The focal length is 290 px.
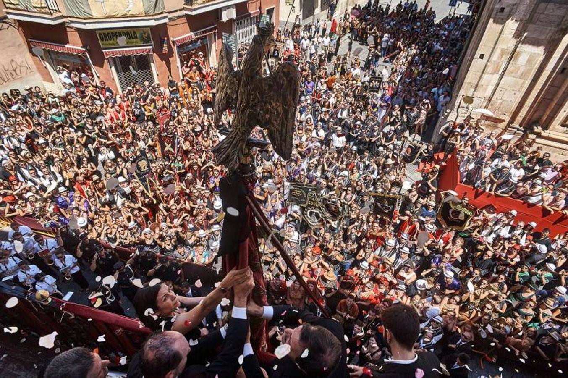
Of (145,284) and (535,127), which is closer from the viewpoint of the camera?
(145,284)

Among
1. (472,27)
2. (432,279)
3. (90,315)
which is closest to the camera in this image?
(90,315)

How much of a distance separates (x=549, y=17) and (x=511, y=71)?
6.83ft

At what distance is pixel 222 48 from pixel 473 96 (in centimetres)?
1440

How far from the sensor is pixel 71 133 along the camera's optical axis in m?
11.2

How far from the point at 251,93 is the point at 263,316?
6.96ft

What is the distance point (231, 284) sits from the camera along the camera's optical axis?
2467 mm

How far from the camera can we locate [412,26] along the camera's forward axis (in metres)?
27.0

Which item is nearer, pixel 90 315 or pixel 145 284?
pixel 90 315

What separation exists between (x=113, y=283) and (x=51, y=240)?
276 cm

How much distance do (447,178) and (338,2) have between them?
33147 mm

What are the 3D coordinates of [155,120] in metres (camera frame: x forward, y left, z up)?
(14.33, 6.30, 3.34)

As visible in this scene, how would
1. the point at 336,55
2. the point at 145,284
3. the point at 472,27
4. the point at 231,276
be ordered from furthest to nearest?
the point at 336,55, the point at 472,27, the point at 145,284, the point at 231,276

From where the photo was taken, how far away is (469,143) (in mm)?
11953

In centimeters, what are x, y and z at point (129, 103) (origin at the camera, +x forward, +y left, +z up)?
(1443, 763, 422)

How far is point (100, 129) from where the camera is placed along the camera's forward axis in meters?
12.0

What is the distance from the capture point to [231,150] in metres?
2.41

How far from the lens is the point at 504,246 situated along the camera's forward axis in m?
8.10

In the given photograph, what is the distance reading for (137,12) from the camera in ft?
49.5

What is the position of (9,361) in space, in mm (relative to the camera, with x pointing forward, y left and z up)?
(5047, 4733, -2983)

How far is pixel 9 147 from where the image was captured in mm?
10320

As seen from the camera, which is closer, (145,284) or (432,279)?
(145,284)

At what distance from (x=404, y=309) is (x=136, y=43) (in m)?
18.7
